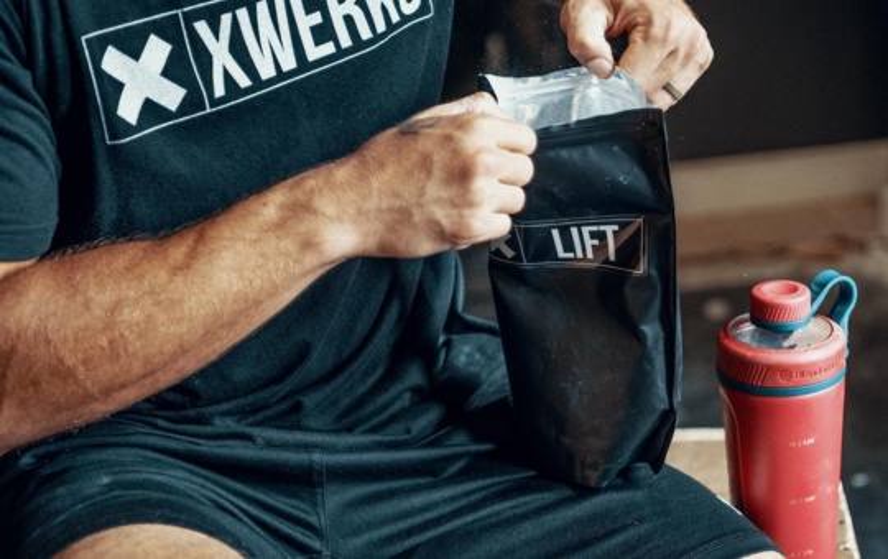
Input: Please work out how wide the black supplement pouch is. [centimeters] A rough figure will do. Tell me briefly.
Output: It's about 11 centimetres across.
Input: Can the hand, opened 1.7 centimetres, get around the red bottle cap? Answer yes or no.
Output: No.
